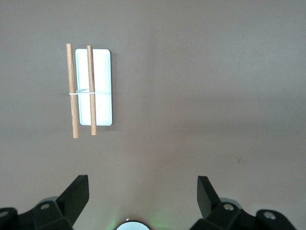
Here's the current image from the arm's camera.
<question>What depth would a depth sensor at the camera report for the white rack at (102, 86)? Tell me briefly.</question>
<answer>I'd say 0.591 m.</answer>
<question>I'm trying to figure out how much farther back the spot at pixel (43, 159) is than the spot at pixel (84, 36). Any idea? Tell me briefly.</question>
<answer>Close to 0.085 m.</answer>
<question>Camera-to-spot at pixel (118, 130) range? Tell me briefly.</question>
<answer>Looks like 0.629 m.</answer>
